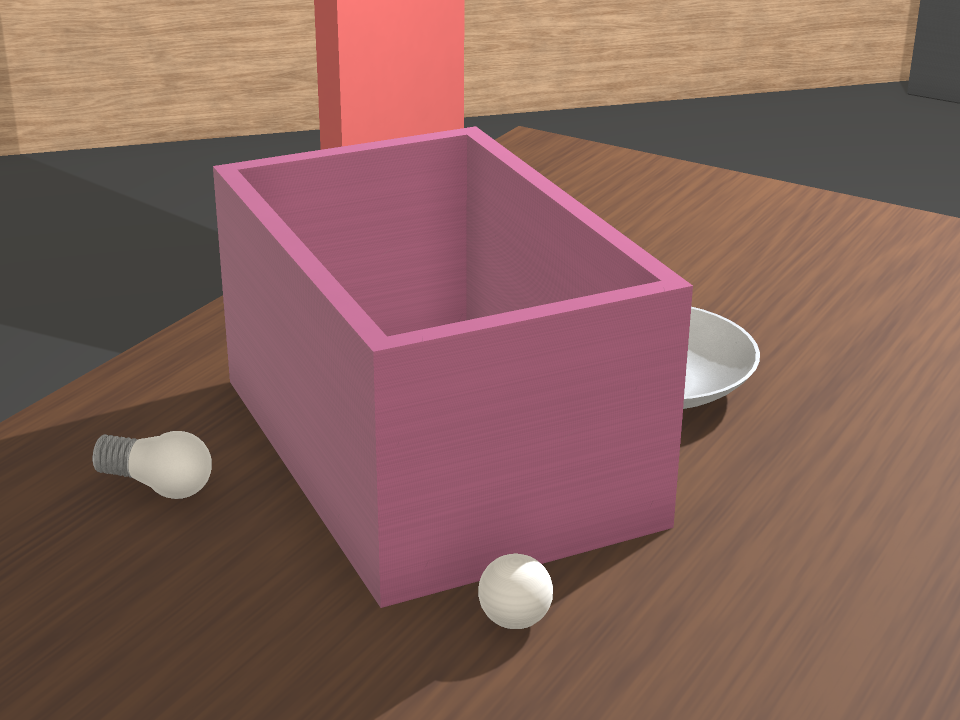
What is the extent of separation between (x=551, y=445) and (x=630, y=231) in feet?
1.724

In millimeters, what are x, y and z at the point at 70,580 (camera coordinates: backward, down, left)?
(-922, 132, 246)

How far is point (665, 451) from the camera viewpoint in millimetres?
944

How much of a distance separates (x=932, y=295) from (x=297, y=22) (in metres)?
2.550

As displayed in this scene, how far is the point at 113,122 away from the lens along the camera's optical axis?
3.580m

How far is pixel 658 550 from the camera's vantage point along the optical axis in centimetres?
95.4

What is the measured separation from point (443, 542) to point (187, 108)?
2878 millimetres

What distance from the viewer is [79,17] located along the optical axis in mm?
3450

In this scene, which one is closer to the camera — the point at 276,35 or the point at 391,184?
the point at 391,184

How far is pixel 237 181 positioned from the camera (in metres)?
1.035

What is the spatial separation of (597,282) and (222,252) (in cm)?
27.9

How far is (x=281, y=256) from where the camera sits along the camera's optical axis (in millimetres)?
947

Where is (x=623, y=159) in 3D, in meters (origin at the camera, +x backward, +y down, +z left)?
(-1.553, -0.203, -0.145)

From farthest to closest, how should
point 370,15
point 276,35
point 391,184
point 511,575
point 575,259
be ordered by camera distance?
point 276,35
point 370,15
point 391,184
point 575,259
point 511,575

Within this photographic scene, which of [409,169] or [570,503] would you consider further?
[409,169]

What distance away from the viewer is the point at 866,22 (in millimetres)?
3978

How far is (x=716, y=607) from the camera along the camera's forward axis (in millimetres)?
904

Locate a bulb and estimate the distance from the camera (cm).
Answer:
(157,461), 97.7 cm
